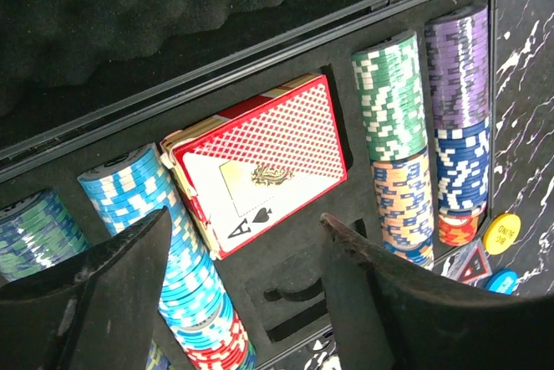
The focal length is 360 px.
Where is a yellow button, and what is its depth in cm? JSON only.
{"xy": [502, 232], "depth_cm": 39.7}
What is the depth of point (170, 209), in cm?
17.7
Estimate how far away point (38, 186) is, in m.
0.163
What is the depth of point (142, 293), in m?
0.104
